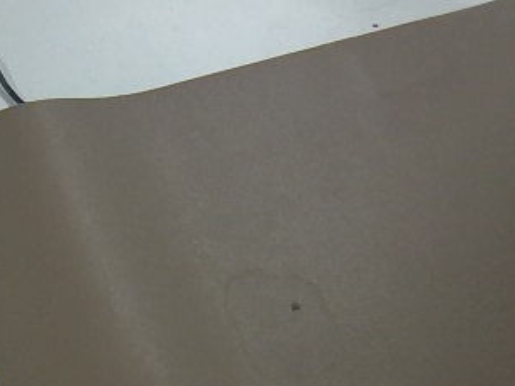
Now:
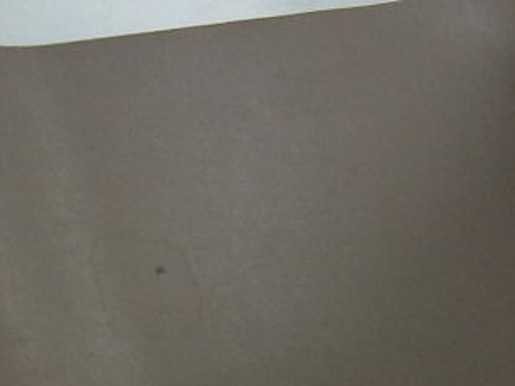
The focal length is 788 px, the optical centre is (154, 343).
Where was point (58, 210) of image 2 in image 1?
[186, 257]
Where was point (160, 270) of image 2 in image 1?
[294, 305]
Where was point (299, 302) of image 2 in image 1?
[437, 323]
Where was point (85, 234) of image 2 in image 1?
[215, 277]
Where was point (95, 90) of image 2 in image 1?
[204, 131]
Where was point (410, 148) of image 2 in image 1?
out of view
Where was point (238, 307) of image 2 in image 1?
[377, 335]
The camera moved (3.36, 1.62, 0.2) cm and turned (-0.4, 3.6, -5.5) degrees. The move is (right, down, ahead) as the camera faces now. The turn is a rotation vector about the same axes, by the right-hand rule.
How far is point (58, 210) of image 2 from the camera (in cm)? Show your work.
In image 1: (186, 257)
Lens distortion: small
With the camera's turn undone = (186, 257) rotated by (0.4, -3.6, 5.5) degrees = (145, 253)
Parallax in x = 145 - 58 = 87 px
Pixels from centre = 145 - 154 = -9 px
Depth = (focal length * move right - pixels from centre * move ahead) / parallax = (788 * 3.36 - (-9) * 0.2) / 87 = (2647.68 - (-1.8)) / 87 = 2649.48 / 87 = 30.5 cm
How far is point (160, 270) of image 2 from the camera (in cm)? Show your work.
In image 1: (294, 305)
Lens distortion: small
With the camera's turn undone = (294, 305) rotated by (0.4, -3.6, 5.5) degrees = (247, 311)
Parallax in x = 247 - 160 = 87 px
Pixels from centre = 247 - 154 = 93 px
Depth = (focal length * move right - pixels from centre * move ahead) / parallax = (788 * 3.36 - 93 * 0.2) / 87 = (2647.68 - 18.6) / 87 = 2629.08 / 87 = 30.2 cm
